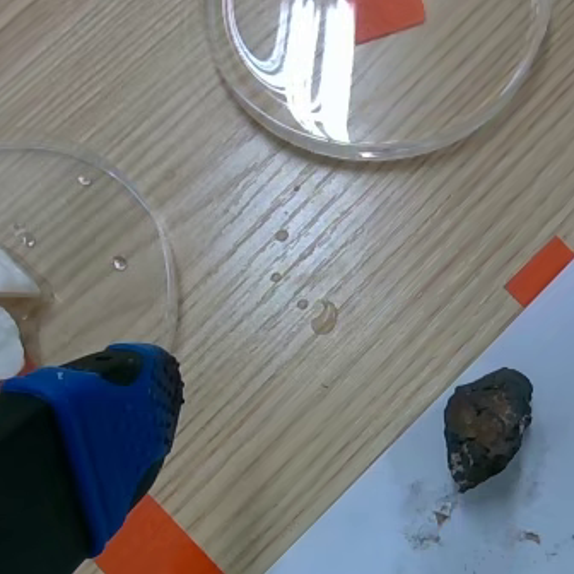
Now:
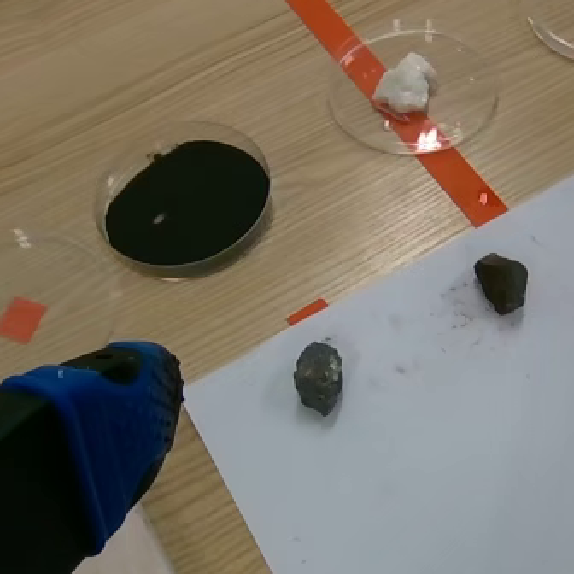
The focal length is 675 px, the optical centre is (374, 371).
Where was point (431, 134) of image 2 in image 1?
hidden
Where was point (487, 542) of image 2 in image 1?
out of view
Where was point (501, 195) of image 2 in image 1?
[221, 557]
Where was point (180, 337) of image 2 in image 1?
out of view
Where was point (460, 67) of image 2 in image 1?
[93, 229]
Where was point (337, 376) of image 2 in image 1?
out of view
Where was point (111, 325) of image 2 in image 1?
out of view
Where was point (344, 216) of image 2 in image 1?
out of view
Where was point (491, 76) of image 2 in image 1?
[160, 238]
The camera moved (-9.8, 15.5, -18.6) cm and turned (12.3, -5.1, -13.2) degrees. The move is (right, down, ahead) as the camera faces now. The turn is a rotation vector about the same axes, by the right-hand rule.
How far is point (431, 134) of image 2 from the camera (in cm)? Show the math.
Same point in image 1: hidden, so can't triangulate
Estimated depth ≈ 35.0 cm
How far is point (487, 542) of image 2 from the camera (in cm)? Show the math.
Same point in image 1: out of view, so can't triangulate
Estimated depth ≈ 26.5 cm
